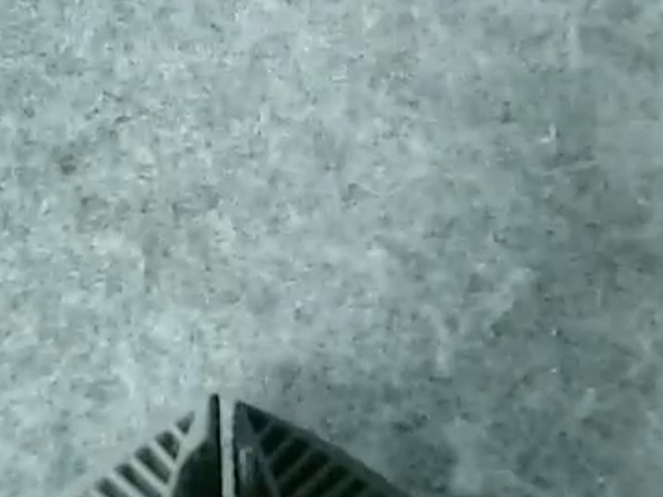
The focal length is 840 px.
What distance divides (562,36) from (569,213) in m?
0.034

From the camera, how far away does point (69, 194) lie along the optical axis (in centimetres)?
15.1

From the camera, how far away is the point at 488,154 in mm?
159

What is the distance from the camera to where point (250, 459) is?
109 millimetres

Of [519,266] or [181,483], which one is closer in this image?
[181,483]

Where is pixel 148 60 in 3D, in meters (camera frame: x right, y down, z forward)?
(-0.035, -0.036, 0.158)

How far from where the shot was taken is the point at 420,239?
155 millimetres

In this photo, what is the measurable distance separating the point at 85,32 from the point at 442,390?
0.094 metres

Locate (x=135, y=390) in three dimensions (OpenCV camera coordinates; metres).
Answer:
(-0.035, 0.025, 0.145)

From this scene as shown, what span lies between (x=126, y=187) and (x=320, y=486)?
0.240 feet

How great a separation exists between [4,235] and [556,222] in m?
0.101

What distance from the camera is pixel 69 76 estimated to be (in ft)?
0.511

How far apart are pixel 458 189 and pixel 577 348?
1.41 inches

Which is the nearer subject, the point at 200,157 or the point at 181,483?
the point at 181,483

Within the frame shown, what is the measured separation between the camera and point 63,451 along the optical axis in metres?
0.142

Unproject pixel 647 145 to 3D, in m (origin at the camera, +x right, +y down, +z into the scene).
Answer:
(0.059, -0.019, 0.161)

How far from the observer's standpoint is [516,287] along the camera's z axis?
155 millimetres

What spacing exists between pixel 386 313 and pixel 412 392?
0.049ft

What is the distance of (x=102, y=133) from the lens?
0.505ft

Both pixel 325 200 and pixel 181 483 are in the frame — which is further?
pixel 325 200

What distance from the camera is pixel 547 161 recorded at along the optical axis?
6.28 inches
